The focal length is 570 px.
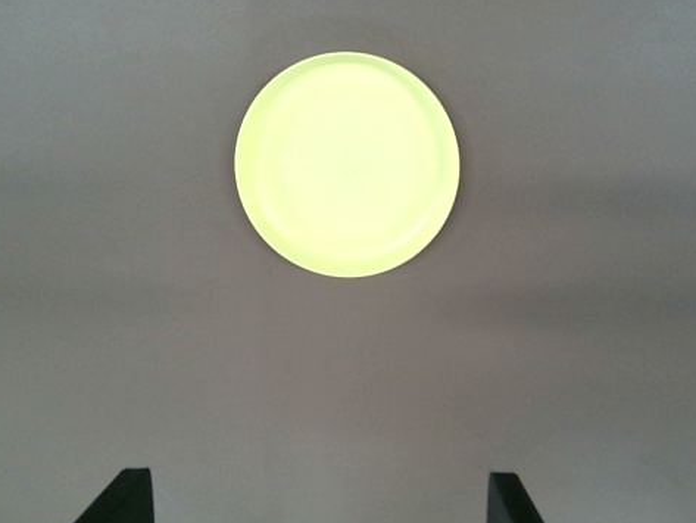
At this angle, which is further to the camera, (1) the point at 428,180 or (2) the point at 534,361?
(2) the point at 534,361

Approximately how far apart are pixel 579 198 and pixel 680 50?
13.5cm

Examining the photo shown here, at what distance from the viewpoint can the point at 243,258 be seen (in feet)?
1.699

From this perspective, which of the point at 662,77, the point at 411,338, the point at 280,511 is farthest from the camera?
the point at 280,511

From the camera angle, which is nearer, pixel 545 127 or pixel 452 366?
pixel 545 127

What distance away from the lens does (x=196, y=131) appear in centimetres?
48.3

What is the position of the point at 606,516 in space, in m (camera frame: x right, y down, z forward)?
(0.280, 0.275, 0.594)

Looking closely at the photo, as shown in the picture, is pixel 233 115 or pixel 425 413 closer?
pixel 233 115

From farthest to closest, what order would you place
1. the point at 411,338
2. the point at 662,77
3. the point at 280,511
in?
1. the point at 280,511
2. the point at 411,338
3. the point at 662,77

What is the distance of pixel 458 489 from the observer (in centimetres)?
59.3

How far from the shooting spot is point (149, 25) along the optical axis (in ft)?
1.499

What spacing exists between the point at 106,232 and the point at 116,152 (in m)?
0.073

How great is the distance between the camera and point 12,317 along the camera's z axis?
54.9 centimetres

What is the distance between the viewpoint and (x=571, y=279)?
508 mm

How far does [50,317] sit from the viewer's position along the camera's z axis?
0.547m

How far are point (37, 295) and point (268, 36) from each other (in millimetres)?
322

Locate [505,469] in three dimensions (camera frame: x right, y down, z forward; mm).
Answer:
(164, 216, 581)

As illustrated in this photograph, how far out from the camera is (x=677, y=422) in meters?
0.551

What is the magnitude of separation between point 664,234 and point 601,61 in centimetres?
16.1

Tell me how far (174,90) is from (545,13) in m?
0.300

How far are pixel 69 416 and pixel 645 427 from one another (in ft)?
1.918

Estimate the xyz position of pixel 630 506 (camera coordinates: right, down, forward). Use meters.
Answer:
(0.302, 0.261, 0.588)

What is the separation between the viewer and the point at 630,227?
489 millimetres
